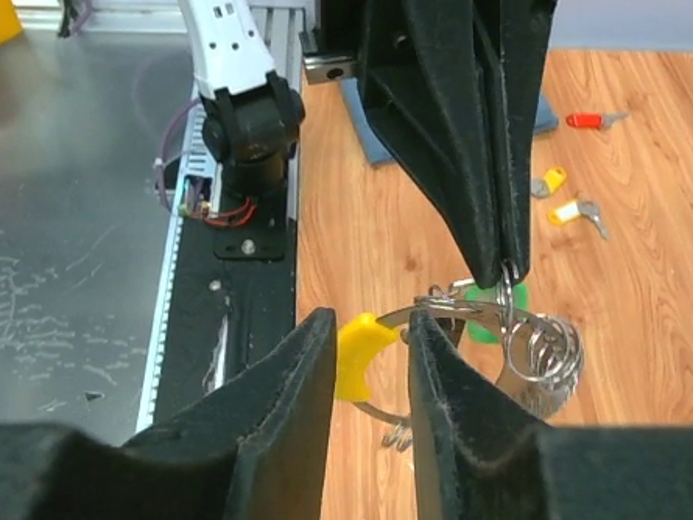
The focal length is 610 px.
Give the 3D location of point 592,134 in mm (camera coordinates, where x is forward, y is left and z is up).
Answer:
(725, -305, 156)

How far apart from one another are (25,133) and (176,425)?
2.390 ft

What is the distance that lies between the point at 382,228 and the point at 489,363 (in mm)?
183

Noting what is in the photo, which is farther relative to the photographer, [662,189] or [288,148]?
[662,189]

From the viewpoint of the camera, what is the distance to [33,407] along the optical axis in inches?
21.16

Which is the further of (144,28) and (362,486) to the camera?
(144,28)

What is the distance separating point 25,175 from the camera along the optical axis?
0.672m

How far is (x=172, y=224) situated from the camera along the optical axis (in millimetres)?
641

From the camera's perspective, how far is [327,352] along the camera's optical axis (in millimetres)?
125

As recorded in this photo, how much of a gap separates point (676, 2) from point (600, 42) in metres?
0.114

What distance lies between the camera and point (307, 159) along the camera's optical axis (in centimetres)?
69.5

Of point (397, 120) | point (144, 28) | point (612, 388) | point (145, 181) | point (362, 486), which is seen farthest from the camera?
point (144, 28)

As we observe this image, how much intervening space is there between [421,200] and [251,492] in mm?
615

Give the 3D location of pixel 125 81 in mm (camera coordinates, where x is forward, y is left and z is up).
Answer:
(754, 268, 217)

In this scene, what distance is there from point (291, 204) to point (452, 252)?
17.9 centimetres

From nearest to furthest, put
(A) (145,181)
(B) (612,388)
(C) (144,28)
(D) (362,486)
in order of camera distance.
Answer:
(D) (362,486) → (B) (612,388) → (A) (145,181) → (C) (144,28)

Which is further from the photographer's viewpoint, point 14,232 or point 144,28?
point 144,28

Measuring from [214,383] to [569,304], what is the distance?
0.350m

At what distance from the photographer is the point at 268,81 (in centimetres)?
53.9

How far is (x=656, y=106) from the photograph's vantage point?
753mm

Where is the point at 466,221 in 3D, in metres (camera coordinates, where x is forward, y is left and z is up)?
(0.186, -0.037, 0.012)

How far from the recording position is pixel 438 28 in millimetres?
154

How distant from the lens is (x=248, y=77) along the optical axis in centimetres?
52.7
